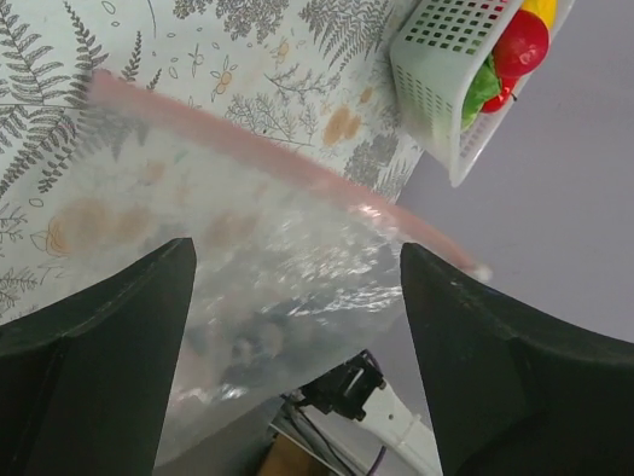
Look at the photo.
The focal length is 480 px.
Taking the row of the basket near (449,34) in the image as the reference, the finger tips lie below it.
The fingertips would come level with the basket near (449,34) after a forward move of 329 millimetres.
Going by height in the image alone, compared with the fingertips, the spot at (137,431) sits lower.
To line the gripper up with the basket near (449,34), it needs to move 145 millimetres right.
